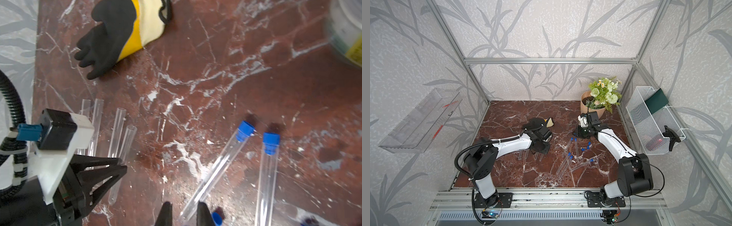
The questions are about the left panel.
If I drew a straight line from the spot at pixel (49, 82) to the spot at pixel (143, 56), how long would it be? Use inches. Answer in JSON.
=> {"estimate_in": 14.8}
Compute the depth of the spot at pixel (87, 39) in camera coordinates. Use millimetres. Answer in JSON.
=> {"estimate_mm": 341}
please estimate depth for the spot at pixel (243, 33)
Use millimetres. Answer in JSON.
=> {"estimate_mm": 202}
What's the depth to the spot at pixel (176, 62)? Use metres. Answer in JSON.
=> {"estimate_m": 0.256}
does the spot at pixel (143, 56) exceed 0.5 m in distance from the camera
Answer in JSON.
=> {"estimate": false}
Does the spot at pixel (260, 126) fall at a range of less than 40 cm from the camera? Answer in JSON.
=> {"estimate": true}
